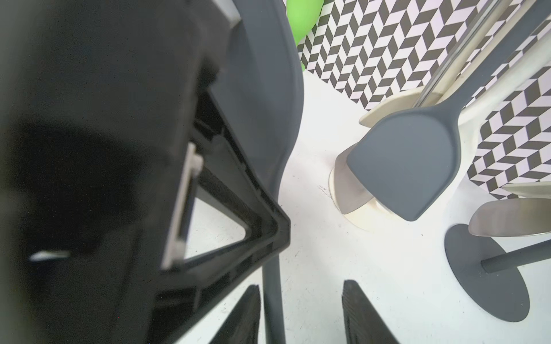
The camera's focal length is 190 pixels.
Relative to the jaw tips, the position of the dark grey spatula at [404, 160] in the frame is higher.
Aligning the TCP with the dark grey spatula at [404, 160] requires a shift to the right.
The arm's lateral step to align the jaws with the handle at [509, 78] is 6.6 in to the right.
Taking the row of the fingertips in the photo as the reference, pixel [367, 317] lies below it.
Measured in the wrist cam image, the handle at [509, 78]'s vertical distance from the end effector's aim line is 3.4 in up.
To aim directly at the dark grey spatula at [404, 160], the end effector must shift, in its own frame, up.
